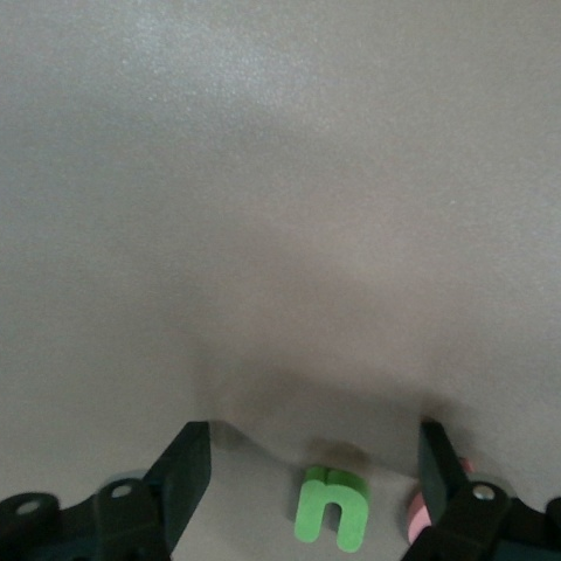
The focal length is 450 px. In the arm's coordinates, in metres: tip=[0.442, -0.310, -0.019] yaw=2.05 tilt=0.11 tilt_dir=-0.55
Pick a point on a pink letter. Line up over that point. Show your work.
Pink letter: at (422, 510)
Where the gripper would land: (313, 456)
Gap right in the picture ≈ 0.037 m
Gap up in the picture ≈ -0.008 m
Picture right, in the arm's axes = (cos(yaw), sin(yaw)) = (cos(2.05), sin(2.05)) = (-0.461, 0.887)
Picture up, in the arm's axes = (-sin(yaw), cos(yaw)) = (-0.887, -0.461)
Move = gap right × picture right + gap up × picture up = 0.037 × (-0.461, 0.887) + (-0.008) × (-0.887, -0.461) = (-0.010, 0.037) m
New position = tip + move = (0.442, -0.310) + (-0.010, 0.037) = (0.432, -0.273) m
Distance to move = √((-0.010)² + 0.037²) = 0.038 m
Already lined up (within 0.02 m)? 0.038 ≥ 0.02, so no
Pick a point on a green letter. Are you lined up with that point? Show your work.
Green letter: at (352, 530)
Where the gripper would land: (313, 456)
Gap right in the picture ≈ 0.015 m
Gap up in the picture ≈ -0.017 m
Picture right, in the arm's axes = (cos(yaw), sin(yaw)) = (cos(2.05), sin(2.05)) = (-0.461, 0.887)
Picture up, in the arm's axes = (-sin(yaw), cos(yaw)) = (-0.887, -0.461)
Move = gap right × picture right + gap up × picture up = 0.015 × (-0.461, 0.887) + (-0.017) × (-0.887, -0.461) = (0.008, 0.021) m
New position = tip + move = (0.442, -0.310) + (0.008, 0.021) = (0.450, -0.289) m
Distance to move = √(0.008² + 0.021²) = 0.022 m
Lined up (within 0.02 m)? 0.022 ≥ 0.02, so no
